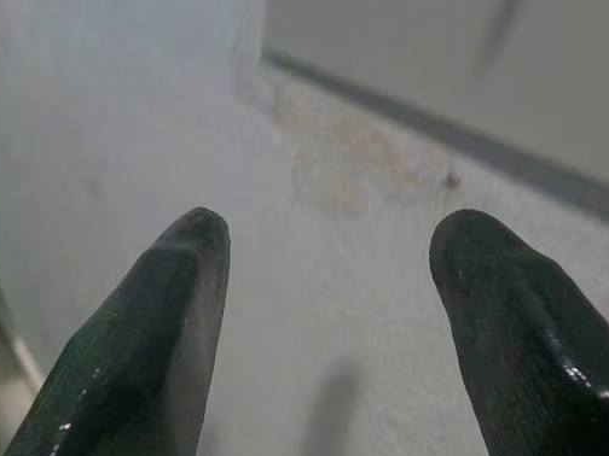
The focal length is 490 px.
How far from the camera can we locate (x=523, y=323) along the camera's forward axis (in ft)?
0.223

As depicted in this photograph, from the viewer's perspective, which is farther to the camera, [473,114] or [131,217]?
[131,217]

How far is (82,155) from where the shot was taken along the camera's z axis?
1.329ft

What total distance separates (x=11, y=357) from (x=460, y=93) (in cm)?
111.9

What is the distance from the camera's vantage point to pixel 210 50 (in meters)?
0.236

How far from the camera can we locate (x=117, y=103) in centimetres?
32.7

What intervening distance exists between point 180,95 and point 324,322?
145mm

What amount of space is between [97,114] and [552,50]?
32.0 centimetres

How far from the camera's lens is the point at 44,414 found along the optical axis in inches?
2.18

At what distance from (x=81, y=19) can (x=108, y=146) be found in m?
0.090

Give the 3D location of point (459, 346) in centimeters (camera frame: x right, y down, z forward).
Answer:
(2.8, 2.2, 9.2)

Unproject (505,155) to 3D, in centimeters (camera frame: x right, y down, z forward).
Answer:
(6.1, -2.2, 14.9)

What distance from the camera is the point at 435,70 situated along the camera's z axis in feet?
0.507

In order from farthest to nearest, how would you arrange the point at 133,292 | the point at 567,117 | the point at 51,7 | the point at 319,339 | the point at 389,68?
1. the point at 51,7
2. the point at 319,339
3. the point at 389,68
4. the point at 567,117
5. the point at 133,292

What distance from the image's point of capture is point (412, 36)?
0.156 metres

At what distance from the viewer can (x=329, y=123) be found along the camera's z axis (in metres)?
0.197

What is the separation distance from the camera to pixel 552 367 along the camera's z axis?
6.2 cm

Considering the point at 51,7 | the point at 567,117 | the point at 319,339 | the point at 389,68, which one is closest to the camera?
the point at 567,117

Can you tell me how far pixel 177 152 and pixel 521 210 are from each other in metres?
0.203

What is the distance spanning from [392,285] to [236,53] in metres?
0.126

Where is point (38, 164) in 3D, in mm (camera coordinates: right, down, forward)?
(-281, -67, 505)

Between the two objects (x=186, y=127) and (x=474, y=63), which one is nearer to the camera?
(x=474, y=63)

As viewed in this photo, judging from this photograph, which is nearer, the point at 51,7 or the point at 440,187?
the point at 440,187
